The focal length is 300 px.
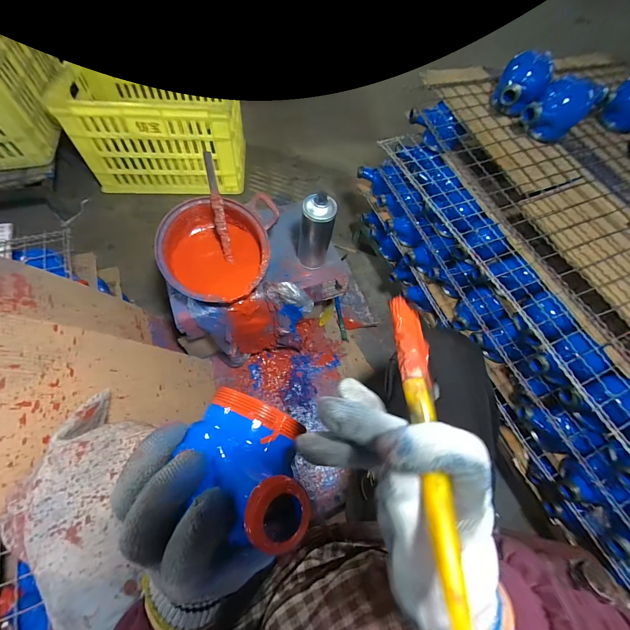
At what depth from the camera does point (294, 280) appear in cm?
66.0

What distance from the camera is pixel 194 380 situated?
719 millimetres

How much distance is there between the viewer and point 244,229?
64.1 centimetres

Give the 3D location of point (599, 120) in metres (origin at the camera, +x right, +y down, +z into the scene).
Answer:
(0.603, -0.413, 0.634)

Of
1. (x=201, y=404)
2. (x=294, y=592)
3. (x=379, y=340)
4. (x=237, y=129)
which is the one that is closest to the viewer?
(x=294, y=592)

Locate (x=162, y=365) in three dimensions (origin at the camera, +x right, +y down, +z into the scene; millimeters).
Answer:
(-328, 109, 644)

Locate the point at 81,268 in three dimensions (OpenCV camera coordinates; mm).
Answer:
(-554, -109, 711)

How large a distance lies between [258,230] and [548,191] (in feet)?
1.740

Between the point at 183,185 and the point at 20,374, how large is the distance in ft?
2.939

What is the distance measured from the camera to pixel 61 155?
104.8 cm

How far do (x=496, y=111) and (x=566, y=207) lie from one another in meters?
0.255

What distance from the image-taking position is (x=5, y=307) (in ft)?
1.465

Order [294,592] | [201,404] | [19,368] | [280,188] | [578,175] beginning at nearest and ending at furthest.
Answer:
[294,592] < [19,368] < [578,175] < [201,404] < [280,188]

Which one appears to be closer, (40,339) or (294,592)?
(294,592)

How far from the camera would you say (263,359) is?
2.669 feet

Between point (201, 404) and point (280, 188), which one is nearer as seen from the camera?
point (201, 404)

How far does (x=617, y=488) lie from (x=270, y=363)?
0.714 m

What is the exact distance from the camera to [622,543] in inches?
18.67

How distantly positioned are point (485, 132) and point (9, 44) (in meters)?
1.303

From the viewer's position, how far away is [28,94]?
0.895 metres

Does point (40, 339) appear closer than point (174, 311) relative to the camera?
Yes

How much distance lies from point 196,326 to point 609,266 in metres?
0.724

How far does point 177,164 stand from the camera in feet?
3.403
